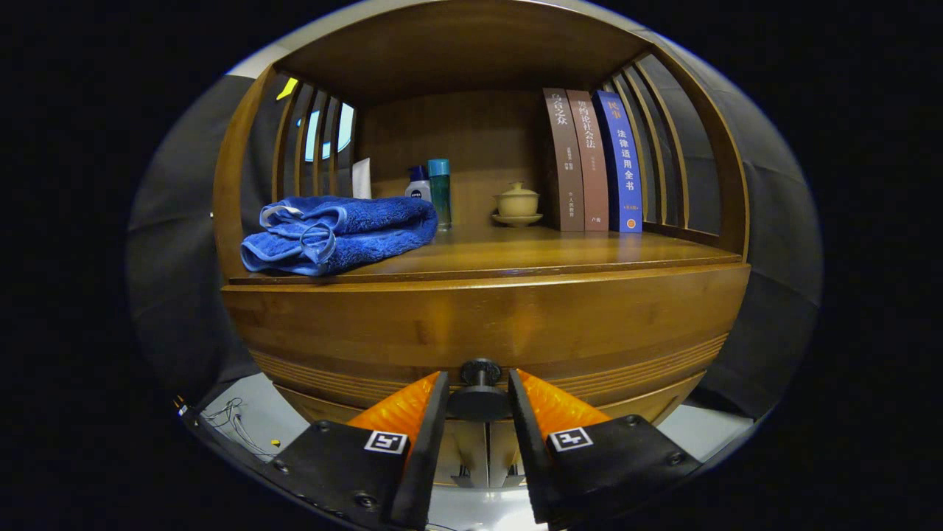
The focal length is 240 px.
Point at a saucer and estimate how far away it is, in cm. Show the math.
Pixel: (518, 221)
Edges: (495, 220), (538, 220)
Size in the image = 538 - 495 = 43 px
True size ~ 7.4 cm
Distance = focal length * true size / size in the image = 240 * 7.4 / 43 = 41.3 cm
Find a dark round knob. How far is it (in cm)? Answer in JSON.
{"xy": [479, 403], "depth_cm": 11.0}
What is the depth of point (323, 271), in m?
0.137
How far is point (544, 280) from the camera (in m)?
0.124
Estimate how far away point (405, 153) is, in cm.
42.7
